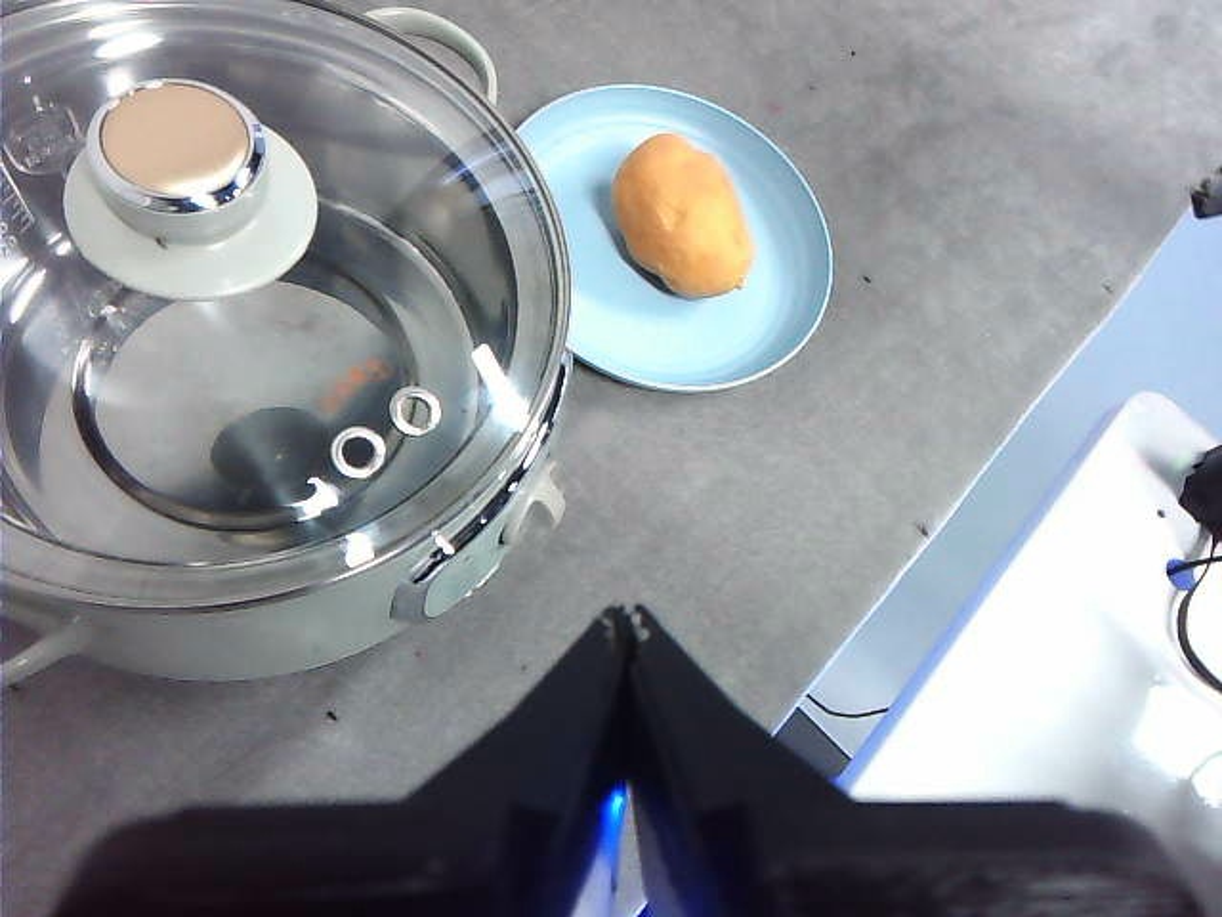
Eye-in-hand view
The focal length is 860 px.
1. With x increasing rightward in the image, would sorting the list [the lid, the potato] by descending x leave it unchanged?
No
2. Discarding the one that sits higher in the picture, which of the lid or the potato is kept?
The lid
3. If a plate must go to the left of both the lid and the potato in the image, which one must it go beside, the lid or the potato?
The lid
